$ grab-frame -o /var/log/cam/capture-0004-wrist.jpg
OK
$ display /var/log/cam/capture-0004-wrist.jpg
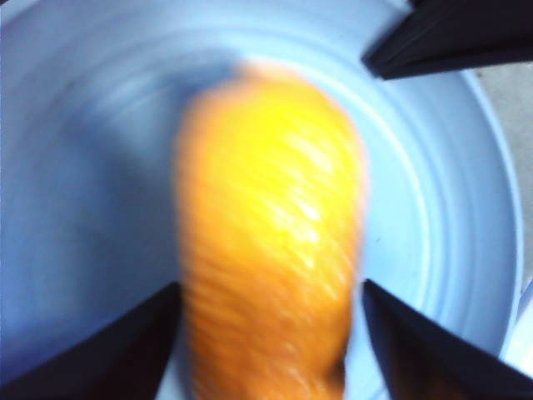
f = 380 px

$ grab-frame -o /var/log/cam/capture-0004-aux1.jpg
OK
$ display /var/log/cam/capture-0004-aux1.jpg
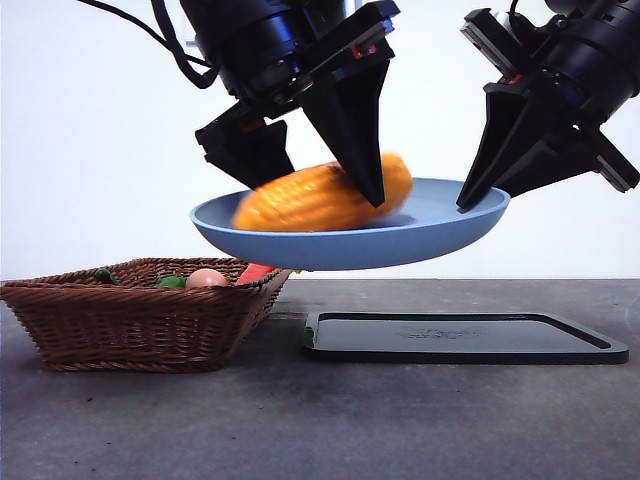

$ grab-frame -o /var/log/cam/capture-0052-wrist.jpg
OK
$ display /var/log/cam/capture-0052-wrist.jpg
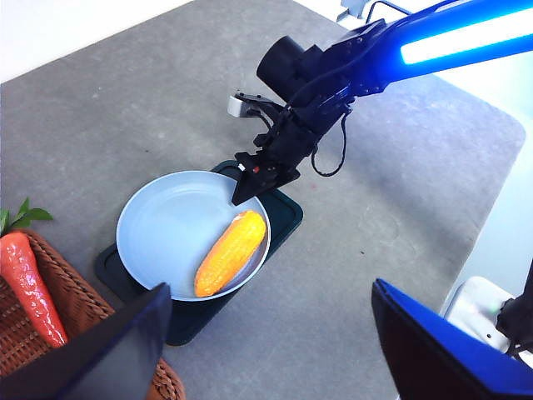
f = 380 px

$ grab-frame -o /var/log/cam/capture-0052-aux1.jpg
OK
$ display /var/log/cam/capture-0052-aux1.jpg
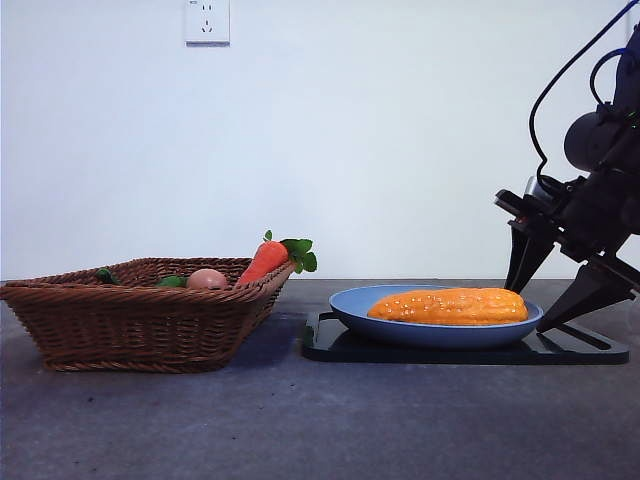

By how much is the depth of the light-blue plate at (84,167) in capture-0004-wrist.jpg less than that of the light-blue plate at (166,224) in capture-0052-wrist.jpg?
0.407 m.

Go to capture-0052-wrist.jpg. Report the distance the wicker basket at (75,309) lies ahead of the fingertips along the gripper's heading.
About 0.246 m.

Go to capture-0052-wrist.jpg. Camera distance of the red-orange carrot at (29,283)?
About 0.408 m.

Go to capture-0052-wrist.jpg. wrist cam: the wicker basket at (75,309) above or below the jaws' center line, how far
0.189 m down.

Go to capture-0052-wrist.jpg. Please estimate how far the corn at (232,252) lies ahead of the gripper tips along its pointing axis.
About 0.327 m.

